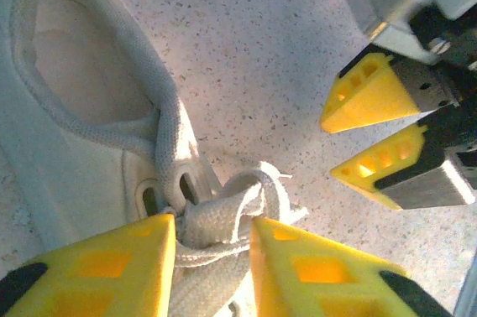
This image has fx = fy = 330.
forward TCP travel left to the shoe at [86, 111] - 9 centimetres
left or right from the fingertips to the shoe at [86, 111] - left
